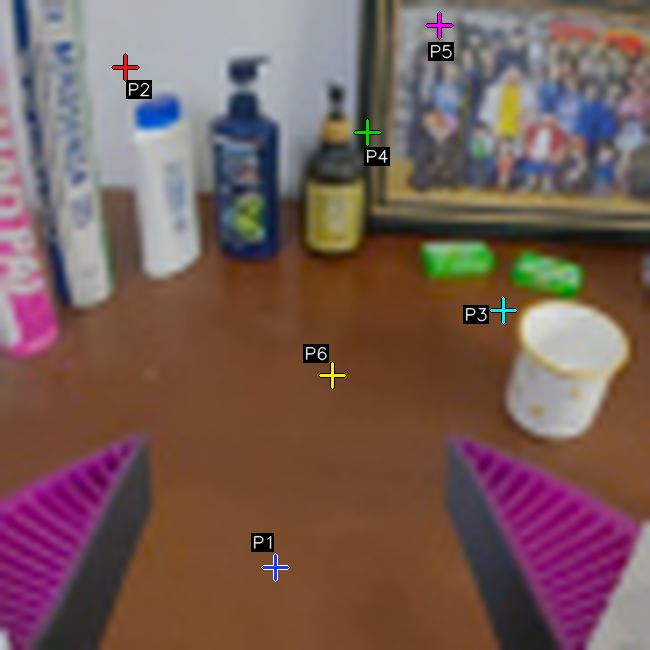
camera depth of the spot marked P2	75 cm
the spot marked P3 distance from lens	68 cm
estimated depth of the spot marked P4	72 cm
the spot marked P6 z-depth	60 cm
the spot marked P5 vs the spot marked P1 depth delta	24 cm
